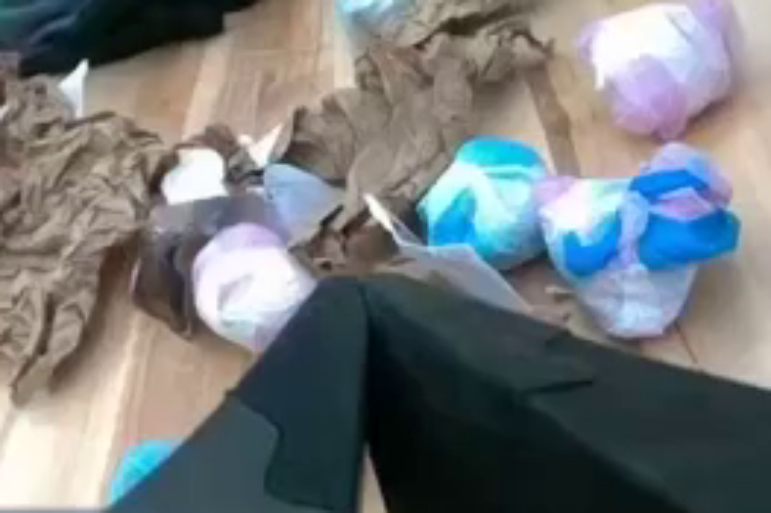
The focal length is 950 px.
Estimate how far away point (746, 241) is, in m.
0.289
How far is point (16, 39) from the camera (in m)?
0.675
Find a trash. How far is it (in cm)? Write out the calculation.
Pixel: (631, 230)
Edge pixels: (558, 271), (737, 217)
Size in pixels = √((737 − 558)² + (271 − 217)²) = 187 px
Actual size ≈ 5.1 cm
Distance from the camera = focal length × actual size ÷ size in pixels = 950 × 5.1 ÷ 187 = 25.9 cm
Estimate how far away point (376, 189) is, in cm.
35.1
